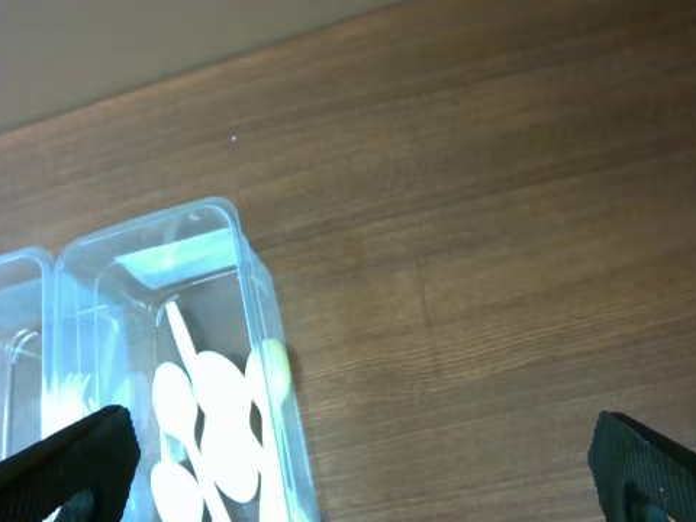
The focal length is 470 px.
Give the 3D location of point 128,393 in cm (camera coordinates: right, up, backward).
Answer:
(-17.8, -10.8, -38.6)

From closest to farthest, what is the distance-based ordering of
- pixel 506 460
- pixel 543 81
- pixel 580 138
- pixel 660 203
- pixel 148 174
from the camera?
1. pixel 506 460
2. pixel 660 203
3. pixel 580 138
4. pixel 543 81
5. pixel 148 174

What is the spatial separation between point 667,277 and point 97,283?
43.5 cm

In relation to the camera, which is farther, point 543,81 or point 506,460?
point 543,81

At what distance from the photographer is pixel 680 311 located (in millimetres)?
337

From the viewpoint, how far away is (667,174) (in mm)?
376

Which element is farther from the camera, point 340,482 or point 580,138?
point 580,138

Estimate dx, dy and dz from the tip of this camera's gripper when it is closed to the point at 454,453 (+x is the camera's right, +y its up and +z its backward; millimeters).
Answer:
(73, -101, -234)

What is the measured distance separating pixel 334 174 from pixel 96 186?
24.2cm

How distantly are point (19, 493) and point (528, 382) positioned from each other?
329 mm

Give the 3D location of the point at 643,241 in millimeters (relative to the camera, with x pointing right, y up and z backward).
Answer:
(232, 15, -360)

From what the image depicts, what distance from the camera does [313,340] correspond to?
37.7 centimetres

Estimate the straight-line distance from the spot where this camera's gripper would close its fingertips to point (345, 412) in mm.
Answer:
269

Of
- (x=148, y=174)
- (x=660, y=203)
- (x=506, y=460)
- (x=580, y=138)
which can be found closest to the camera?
(x=506, y=460)

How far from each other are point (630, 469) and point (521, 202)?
0.335 m

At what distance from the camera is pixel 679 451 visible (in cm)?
7.2

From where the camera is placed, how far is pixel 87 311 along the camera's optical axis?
14.31 inches

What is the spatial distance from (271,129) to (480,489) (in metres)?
0.359

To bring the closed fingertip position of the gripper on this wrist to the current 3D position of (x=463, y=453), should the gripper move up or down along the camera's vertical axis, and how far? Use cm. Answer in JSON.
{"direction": "down", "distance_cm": 10.1}

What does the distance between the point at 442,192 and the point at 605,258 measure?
0.459 feet

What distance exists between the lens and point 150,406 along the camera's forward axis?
1.243 feet

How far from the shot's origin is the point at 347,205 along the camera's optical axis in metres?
0.418

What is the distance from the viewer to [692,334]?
33.0 centimetres

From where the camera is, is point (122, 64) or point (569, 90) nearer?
point (569, 90)

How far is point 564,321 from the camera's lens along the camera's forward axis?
349 millimetres

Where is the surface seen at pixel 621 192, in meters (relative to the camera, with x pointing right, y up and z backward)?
(0.225, 0.057, -0.378)

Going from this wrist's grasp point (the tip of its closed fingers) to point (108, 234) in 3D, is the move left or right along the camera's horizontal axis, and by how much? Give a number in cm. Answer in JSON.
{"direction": "left", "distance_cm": 17.0}
